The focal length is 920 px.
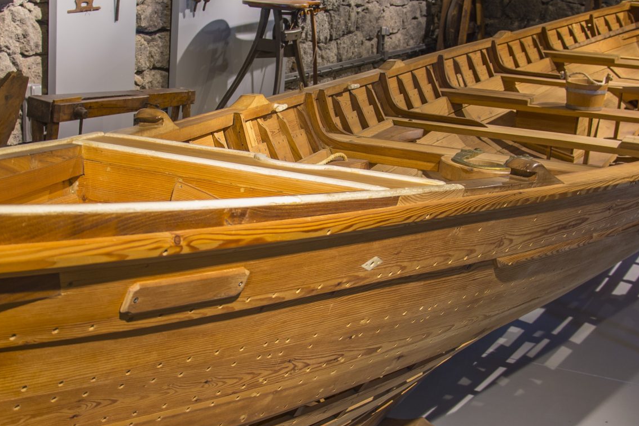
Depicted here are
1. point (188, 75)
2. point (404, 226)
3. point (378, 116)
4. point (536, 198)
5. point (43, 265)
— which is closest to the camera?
point (43, 265)

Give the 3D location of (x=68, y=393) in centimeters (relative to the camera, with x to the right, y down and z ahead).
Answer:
(-44, 32, 160)

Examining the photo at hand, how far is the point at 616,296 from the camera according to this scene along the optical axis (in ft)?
14.7

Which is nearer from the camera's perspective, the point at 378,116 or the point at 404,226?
the point at 404,226

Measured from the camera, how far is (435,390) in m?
3.37

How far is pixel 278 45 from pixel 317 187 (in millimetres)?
5783

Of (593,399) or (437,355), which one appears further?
(593,399)

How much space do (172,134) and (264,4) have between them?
5.26 metres

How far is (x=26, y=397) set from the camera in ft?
5.08

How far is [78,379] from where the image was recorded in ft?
5.25

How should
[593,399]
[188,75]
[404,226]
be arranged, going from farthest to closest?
[188,75]
[593,399]
[404,226]

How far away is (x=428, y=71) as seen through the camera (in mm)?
4635

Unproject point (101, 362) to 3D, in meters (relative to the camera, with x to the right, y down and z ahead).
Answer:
(-0.39, 0.26, 1.62)

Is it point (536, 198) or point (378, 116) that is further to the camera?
point (378, 116)

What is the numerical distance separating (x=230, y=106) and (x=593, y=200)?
3.74ft

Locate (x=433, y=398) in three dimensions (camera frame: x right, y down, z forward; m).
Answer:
(0.40, 0.66, 3.31)

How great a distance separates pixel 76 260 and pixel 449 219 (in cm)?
95

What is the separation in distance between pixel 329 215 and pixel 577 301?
287cm

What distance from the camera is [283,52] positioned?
26.8 ft

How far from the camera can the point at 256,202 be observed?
1.72 m

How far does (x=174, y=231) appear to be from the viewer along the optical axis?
1.60 metres

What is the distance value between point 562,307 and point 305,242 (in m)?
2.77

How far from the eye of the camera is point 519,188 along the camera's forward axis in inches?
90.9
